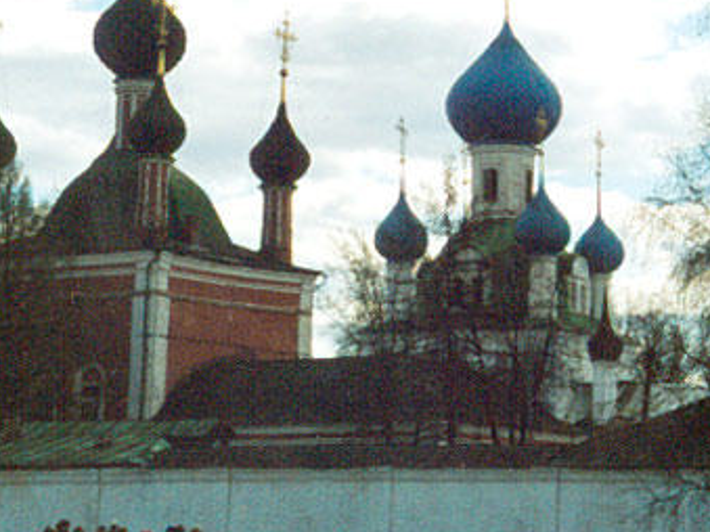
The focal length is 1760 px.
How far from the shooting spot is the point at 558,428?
5384 centimetres

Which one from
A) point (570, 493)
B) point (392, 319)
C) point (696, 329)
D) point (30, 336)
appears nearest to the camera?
point (696, 329)

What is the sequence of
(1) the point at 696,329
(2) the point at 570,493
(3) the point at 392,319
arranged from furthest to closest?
(3) the point at 392,319 → (2) the point at 570,493 → (1) the point at 696,329

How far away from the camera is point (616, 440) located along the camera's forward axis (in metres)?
29.8

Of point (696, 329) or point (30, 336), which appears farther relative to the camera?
point (30, 336)

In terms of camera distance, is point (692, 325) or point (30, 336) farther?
point (30, 336)

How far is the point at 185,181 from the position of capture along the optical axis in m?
62.0

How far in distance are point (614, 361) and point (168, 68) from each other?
61.6ft

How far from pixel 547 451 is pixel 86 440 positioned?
1442cm

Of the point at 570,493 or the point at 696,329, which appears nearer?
the point at 696,329

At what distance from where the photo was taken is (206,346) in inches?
2317

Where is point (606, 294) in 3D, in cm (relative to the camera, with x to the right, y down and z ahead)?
(955, 108, 6689)

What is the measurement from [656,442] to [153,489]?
11.3 meters

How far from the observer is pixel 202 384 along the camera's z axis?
56.5m

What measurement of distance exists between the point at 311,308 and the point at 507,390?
56.5 feet

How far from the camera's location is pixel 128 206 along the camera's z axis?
196ft

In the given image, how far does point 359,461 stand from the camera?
32.8m

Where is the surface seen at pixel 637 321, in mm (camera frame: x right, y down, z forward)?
(4290, 843, 26715)

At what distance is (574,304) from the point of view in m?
66.8

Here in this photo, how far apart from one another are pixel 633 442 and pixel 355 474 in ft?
18.6

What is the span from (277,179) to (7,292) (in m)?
12.8

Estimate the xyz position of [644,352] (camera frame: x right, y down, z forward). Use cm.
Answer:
(423, 127, 2578)

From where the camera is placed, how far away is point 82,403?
58.0m
